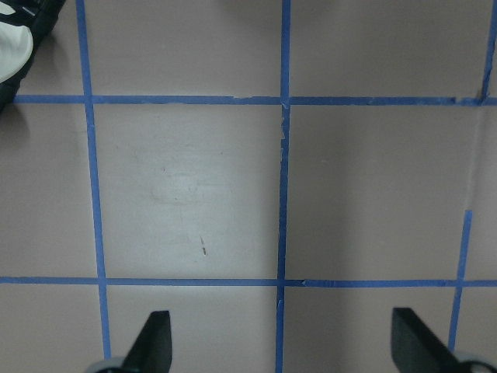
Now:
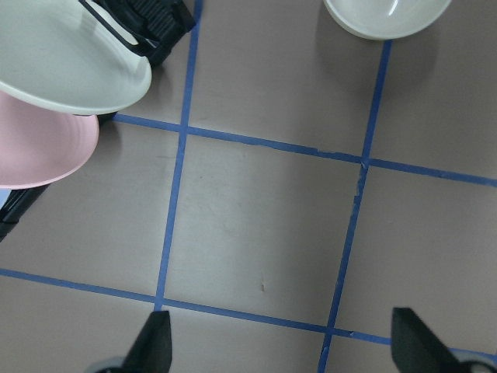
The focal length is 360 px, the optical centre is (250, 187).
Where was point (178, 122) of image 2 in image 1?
[81, 92]
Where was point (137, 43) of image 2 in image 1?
[13, 12]
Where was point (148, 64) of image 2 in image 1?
[29, 33]
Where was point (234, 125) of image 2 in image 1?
[140, 86]
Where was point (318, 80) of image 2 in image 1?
[218, 22]
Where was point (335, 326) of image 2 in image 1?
[286, 277]
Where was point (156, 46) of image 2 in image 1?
[35, 13]
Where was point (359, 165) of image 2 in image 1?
[280, 106]
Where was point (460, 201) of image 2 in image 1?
[392, 127]
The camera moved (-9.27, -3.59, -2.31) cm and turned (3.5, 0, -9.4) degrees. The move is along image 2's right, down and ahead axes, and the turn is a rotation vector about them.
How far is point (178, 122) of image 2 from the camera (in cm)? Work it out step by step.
Match in image 1: (81, 92)
Lens distortion: small
Without the rotation = (81, 92) rotated by (-3.5, 0, 9.4) degrees = (99, 89)
Disparity in x = 99 - 178 = -79 px
Pixels from centre = 99 - 250 = -151 px
Depth = (focal length * move right - pixels from centre * move ahead) / disparity = (360 * (-9.27) - (-151) * (-2.31)) / (-79) = (-3337.2 - 348.81) / (-79) = -3686.01 / (-79) = 46.7 cm
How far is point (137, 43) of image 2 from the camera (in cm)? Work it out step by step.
Match in image 1: (13, 12)
Lens distortion: small
Without the rotation = (13, 12) rotated by (-3.5, 0, 9.4) degrees = (49, 4)
Disparity in x = 49 - 137 = -88 px
Pixels from centre = 49 - 250 = -201 px
Depth = (focal length * move right - pixels from centre * move ahead) / disparity = (360 * (-9.27) - (-201) * (-2.31)) / (-88) = (-3337.2 - 464.31) / (-88) = -3801.51 / (-88) = 43.2 cm
